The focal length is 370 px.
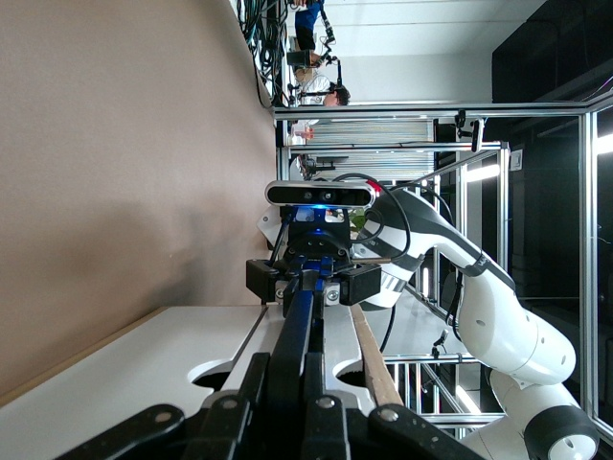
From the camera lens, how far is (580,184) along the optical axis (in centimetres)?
146.1

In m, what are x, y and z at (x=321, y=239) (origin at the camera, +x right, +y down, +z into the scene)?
(0.011, 0.005, 0.359)

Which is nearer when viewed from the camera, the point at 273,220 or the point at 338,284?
the point at 338,284

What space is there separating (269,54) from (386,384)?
119.2 centimetres

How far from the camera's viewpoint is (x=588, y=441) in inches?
21.37

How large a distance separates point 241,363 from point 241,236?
60.6 cm

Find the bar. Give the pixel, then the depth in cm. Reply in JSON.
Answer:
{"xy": [299, 317], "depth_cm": 18.3}

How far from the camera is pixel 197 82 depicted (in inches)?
21.35

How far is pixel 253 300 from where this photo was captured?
3.089ft

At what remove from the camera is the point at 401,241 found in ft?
1.84

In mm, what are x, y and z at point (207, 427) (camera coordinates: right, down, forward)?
(-28, 53, 100)

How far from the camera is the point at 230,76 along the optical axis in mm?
735

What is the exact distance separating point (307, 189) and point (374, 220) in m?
0.23

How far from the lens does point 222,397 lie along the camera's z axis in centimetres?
12.1

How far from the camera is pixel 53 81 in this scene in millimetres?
246

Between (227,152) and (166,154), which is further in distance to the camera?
(227,152)

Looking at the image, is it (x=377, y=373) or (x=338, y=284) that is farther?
(x=338, y=284)

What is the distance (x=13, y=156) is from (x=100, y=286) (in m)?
0.12
